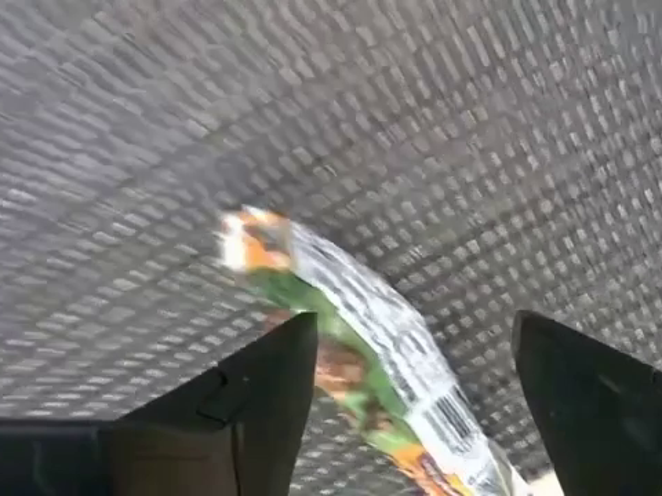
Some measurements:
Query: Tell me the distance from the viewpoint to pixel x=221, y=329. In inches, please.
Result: around 5.6 inches
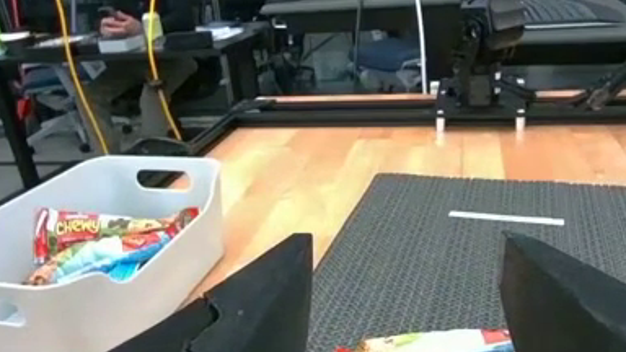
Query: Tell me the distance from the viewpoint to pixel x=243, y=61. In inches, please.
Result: around 98.6 inches
